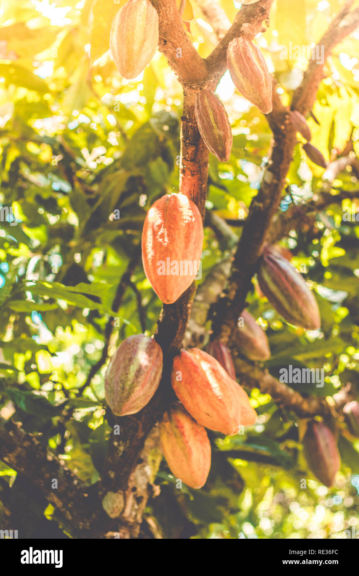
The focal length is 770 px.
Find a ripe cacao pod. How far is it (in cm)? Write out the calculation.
Pixel: (171, 246)
Edge pixels: (168, 303), (175, 194)
Span in pixels = sqrt((175 - 168)^2 + (303 - 194)^2) = 109 px
Physical span: about 17.5 cm
Depth = focal length * physical span / span in pixels = 770 * 17.5 / 109 = 123.6 cm
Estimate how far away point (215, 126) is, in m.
1.142
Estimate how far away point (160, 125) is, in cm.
180.8
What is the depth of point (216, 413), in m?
1.396
